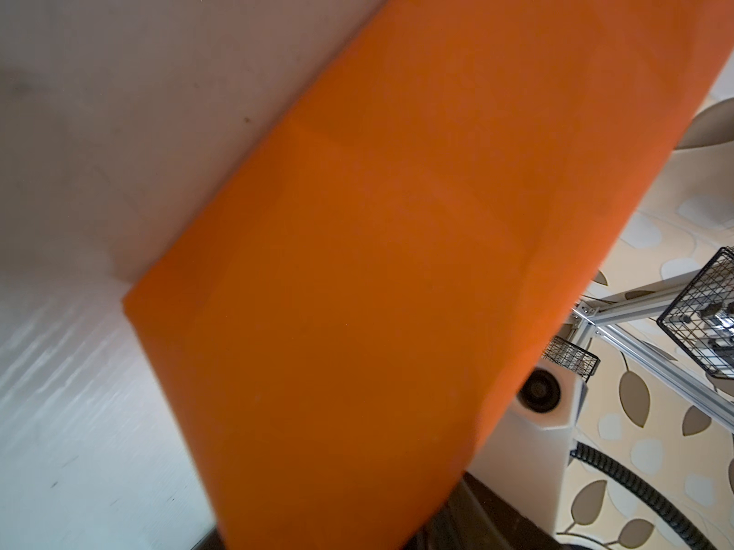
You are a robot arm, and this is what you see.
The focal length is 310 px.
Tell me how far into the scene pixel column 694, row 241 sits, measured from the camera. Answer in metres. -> approx. 0.480 m
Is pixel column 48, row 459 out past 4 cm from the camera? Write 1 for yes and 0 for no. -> 1
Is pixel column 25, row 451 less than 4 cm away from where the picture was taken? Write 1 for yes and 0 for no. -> 0
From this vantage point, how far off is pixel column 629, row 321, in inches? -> approx. 26.4 in
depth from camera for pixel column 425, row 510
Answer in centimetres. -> approx. 6.5 cm
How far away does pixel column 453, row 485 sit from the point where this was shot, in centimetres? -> approx. 6.4 cm
